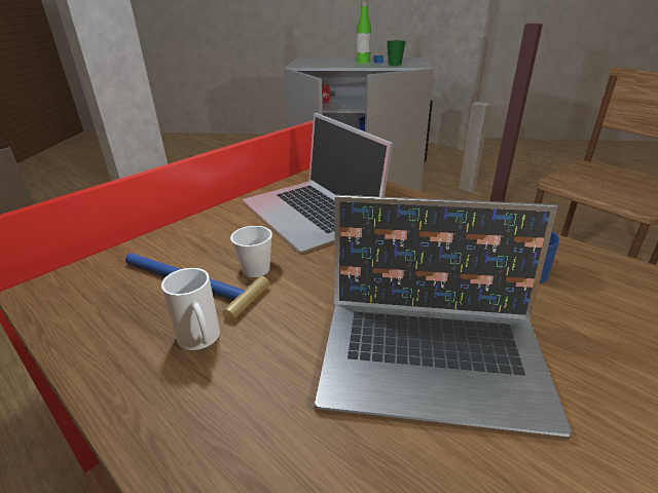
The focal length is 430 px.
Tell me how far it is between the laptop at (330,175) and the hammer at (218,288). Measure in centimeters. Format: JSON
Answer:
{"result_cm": 49.3}
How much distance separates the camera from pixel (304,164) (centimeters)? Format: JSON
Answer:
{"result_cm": 141.7}
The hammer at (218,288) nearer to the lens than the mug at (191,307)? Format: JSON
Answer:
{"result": false}
